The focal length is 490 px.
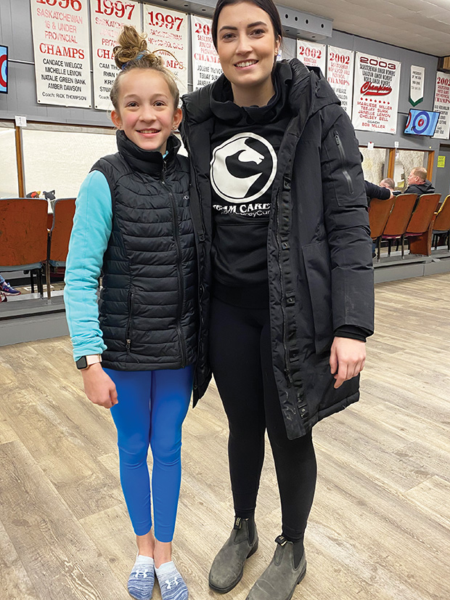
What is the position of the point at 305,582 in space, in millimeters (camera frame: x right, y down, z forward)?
(227, 792, 1379)

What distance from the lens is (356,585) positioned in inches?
53.7

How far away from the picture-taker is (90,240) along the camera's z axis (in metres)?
1.06

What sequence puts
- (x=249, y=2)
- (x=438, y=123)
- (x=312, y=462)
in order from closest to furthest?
(x=249, y=2) → (x=312, y=462) → (x=438, y=123)

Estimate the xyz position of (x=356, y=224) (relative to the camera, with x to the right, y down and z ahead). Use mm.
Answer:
(280, -161, 1042)

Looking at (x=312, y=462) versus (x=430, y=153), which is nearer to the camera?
(x=312, y=462)

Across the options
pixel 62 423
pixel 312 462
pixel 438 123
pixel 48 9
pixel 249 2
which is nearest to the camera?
pixel 249 2

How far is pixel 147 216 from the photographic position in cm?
111

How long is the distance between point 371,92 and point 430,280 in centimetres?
430

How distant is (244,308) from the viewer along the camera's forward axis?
1.15 m

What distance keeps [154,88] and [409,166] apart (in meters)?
9.62

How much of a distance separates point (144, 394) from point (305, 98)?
0.77m

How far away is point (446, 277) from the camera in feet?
20.0

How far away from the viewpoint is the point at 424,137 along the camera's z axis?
9753 millimetres

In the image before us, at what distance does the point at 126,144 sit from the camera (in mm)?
1106

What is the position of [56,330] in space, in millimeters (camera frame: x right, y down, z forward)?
(-1250, 223, 3580)

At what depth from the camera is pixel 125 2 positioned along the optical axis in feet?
18.5

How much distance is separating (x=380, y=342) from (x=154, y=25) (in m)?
4.78

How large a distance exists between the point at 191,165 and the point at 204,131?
84 millimetres

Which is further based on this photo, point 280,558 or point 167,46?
point 167,46

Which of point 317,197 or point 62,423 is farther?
point 62,423

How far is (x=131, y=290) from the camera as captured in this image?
113 centimetres

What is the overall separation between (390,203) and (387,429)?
11.4 ft
